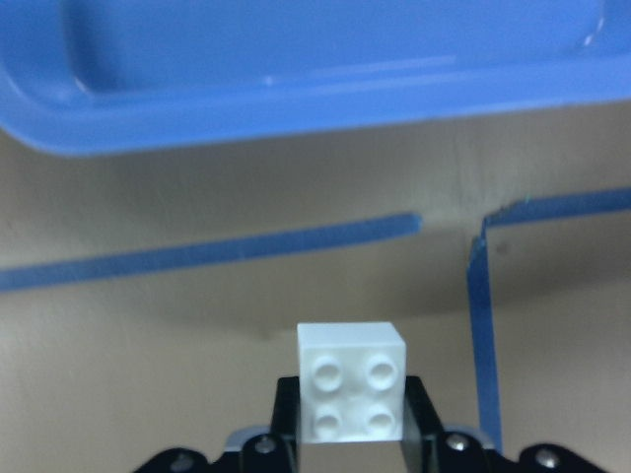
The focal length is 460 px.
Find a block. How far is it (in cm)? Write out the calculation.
Location: (351, 362)
Opposite edges: (351, 323), (353, 441)
Apparent size = √((353 − 351)² + (441 − 323)²) = 118 px
True size ≈ 3.6 cm
Depth = focal length × true size ÷ apparent size = 460 × 3.6 ÷ 118 = 14.0 cm
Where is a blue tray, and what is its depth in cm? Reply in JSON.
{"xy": [104, 76], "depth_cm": 19.8}
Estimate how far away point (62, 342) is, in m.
0.213
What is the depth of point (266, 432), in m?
0.123
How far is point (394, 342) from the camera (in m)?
0.141
